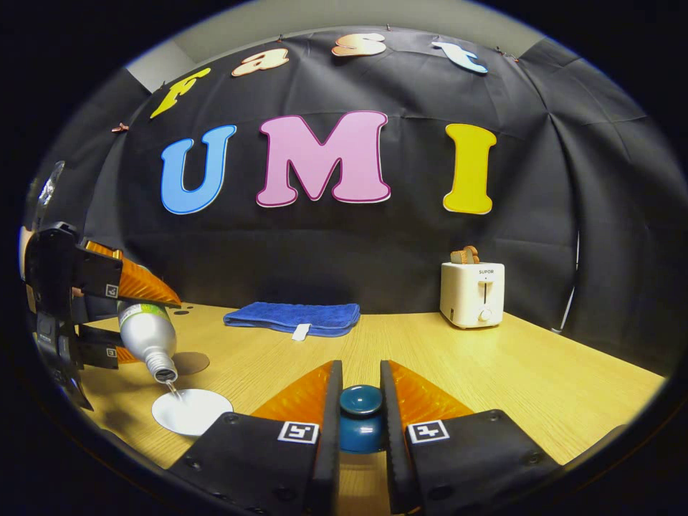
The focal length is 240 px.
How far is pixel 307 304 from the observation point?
2.354ft

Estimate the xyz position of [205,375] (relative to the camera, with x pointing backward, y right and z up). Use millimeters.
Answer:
(-277, -230, -212)

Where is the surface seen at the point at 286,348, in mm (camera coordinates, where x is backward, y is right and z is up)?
(-438, -124, -214)

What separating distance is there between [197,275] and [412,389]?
0.839 metres

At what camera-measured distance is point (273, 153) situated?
600 mm

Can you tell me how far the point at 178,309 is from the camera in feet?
2.244

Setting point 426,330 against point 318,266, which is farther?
point 318,266

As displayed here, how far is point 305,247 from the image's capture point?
2.207ft

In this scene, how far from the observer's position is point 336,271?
0.686 meters

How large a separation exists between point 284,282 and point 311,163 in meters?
0.415

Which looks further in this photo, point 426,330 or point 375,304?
point 375,304

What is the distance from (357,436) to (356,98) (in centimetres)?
81.4

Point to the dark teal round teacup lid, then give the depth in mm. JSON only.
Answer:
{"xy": [361, 416], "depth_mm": 89}

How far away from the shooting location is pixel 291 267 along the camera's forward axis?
0.690 m

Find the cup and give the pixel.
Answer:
(191, 412)

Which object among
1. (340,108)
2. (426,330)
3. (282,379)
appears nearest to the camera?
(282,379)

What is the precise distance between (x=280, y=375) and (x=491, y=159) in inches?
31.96

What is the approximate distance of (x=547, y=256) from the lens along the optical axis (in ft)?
1.753

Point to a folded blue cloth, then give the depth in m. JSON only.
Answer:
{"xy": [292, 317], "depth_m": 0.613}

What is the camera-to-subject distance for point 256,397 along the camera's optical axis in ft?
0.793
